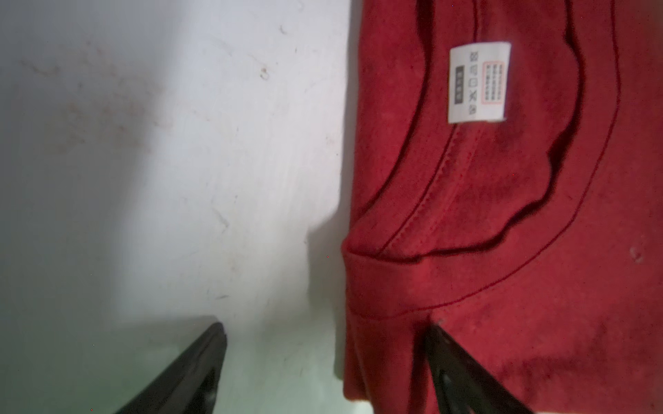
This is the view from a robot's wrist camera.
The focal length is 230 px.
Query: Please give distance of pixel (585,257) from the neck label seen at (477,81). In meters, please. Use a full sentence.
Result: Between pixel (585,257) and the neck label seen at (477,81), the distance is 0.084 meters.
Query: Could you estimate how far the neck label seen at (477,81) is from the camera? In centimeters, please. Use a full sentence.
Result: The distance between the lens and the neck label seen at (477,81) is 8.5 centimeters.
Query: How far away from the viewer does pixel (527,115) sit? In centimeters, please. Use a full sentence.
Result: The estimated depth of pixel (527,115) from the camera is 8.8 centimeters.
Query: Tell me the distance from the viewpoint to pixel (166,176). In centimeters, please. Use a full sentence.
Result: The distance between the lens and pixel (166,176) is 8.1 centimeters.
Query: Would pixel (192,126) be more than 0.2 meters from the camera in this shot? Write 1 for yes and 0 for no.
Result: 0
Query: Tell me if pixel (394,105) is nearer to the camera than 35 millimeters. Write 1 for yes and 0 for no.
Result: 0
